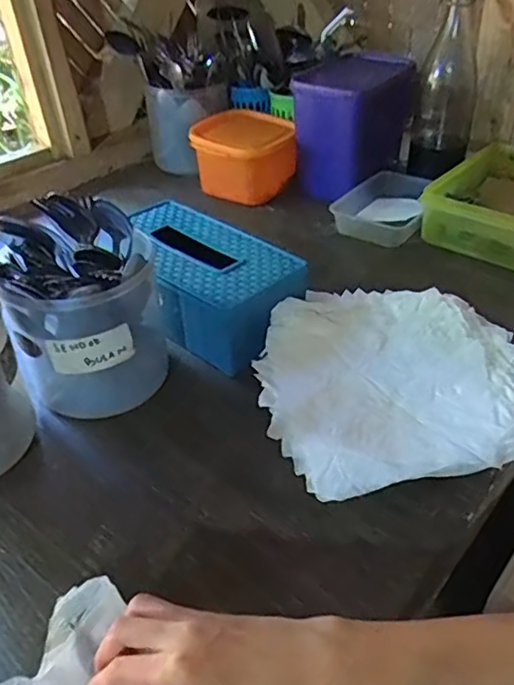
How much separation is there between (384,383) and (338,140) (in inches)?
18.39

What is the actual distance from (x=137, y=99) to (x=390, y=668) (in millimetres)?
993

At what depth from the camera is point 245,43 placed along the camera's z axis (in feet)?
3.401

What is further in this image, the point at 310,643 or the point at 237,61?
the point at 237,61

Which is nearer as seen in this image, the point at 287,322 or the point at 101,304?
the point at 101,304

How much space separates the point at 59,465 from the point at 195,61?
77.1 cm

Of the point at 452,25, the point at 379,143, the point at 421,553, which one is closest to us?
the point at 421,553

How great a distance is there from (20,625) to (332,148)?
72.7cm

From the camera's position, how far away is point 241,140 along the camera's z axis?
929mm

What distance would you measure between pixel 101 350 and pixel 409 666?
1.123 feet

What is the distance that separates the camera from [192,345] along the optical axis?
0.635 metres

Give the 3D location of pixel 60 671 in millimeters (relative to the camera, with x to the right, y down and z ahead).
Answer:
(-123, 206, 371)

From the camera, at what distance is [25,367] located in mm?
555

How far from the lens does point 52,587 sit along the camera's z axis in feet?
1.413

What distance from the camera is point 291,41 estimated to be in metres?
0.991

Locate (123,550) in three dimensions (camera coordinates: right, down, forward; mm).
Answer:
(-103, 160, 457)

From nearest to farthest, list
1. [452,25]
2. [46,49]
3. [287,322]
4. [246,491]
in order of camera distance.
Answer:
[246,491] < [287,322] < [452,25] < [46,49]

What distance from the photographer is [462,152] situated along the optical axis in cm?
89.8

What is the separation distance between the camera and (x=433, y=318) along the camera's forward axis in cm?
60.4

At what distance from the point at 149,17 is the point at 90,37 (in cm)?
10.8

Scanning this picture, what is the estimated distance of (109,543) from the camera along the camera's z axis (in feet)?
1.513

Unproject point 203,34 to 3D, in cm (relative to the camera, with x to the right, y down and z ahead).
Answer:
(-10.8, -62.3, 122.6)
